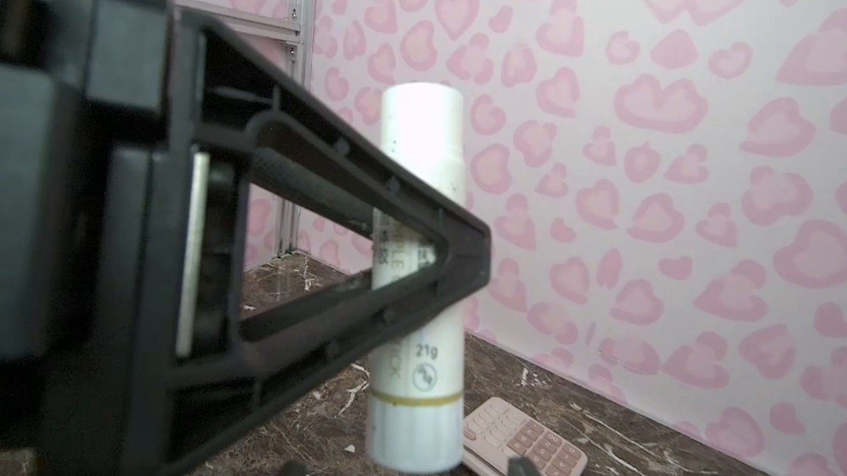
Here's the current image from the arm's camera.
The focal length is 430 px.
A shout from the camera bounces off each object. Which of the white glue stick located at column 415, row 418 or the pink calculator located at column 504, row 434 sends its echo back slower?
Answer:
the pink calculator
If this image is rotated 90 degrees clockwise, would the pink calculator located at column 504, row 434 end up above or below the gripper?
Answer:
below
